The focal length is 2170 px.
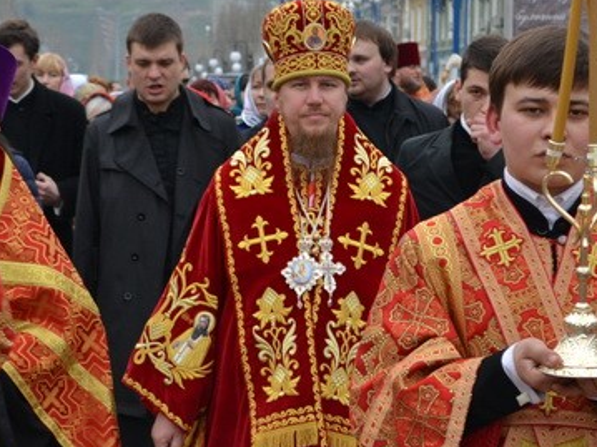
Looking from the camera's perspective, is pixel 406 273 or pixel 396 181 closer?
pixel 406 273

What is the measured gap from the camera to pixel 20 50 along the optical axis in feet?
38.2

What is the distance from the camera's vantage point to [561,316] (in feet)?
14.6

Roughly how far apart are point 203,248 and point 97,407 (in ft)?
2.05

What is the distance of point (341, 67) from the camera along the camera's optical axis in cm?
709

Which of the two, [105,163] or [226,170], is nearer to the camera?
[226,170]

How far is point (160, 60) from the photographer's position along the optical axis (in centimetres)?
933

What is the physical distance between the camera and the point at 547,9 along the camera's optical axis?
70.0 feet

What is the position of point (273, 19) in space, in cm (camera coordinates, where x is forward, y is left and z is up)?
(713, 8, 67)

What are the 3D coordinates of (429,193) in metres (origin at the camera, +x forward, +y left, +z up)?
(7.95, -0.48, 0.11)

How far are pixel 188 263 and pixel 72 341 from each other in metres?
0.45

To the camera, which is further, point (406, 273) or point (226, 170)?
point (226, 170)

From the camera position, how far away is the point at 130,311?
9071 millimetres

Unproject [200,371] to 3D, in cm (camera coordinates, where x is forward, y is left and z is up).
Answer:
(686, 31, -47)

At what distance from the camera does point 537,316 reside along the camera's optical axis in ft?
14.6

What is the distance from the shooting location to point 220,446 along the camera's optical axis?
6.96 m

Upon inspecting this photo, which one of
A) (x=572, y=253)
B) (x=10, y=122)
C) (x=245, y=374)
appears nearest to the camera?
(x=572, y=253)

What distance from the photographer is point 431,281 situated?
449cm

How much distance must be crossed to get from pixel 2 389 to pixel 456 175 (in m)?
1.97

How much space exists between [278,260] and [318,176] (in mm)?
328

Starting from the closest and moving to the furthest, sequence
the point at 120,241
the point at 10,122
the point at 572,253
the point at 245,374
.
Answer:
the point at 572,253, the point at 245,374, the point at 120,241, the point at 10,122

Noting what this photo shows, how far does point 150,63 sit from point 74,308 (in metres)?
2.60

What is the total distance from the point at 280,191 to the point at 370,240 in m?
0.33
